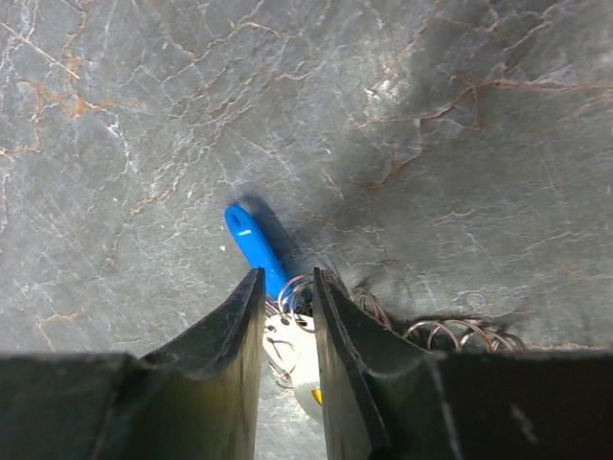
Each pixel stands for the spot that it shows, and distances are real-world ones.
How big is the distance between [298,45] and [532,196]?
0.079m

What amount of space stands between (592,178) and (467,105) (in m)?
0.036

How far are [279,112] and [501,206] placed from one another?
0.074m

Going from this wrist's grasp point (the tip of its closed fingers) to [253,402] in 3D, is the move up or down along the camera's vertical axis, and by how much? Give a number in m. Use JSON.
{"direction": "down", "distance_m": 0.023}

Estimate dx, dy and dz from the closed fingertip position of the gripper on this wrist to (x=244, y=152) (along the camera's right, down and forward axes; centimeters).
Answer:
(-1.6, -4.6, 0.0)

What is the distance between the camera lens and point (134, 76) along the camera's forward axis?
0.505 feet

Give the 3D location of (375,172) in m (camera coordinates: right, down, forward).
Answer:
(0.022, -0.018, 0.131)

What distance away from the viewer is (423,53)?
108mm

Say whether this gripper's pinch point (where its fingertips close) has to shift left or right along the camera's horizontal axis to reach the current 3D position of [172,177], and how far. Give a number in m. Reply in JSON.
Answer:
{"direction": "left", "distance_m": 0.050}

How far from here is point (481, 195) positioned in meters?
0.121

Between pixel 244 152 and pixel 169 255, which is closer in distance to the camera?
pixel 244 152

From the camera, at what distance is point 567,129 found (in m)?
0.103

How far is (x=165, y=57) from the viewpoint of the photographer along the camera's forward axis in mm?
144

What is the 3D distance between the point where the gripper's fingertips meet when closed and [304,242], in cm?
1.7

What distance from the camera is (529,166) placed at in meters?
0.111

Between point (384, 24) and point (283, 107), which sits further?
point (283, 107)

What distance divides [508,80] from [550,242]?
48mm

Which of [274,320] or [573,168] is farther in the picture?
[274,320]

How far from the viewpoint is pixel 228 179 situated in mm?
160

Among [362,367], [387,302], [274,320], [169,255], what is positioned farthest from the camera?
[169,255]

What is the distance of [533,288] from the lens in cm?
12.8

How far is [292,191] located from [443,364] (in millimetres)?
119

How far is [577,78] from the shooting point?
0.319 ft

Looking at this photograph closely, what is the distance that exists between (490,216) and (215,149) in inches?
3.86

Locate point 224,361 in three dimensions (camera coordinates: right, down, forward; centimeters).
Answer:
(-1.4, 2.3, 7.2)

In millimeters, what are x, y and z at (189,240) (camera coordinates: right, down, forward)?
(-54, 5, 189)

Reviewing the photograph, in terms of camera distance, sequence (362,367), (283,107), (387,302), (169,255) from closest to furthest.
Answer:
(362,367), (283,107), (387,302), (169,255)
